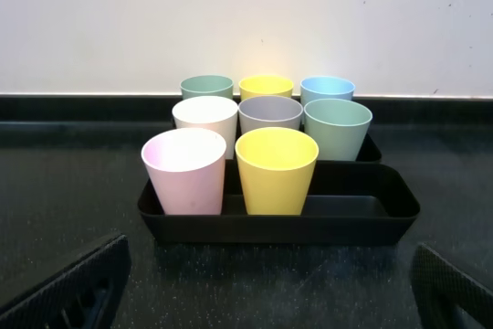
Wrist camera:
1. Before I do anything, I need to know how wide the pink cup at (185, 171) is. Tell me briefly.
To fit around the pink cup at (185, 171), the fingers should spread 65 mm.
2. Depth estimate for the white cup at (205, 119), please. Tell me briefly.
The white cup at (205, 119) sits 338 mm from the camera.
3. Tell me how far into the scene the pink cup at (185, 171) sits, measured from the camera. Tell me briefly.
In camera coordinates, the pink cup at (185, 171) has a depth of 237 mm.
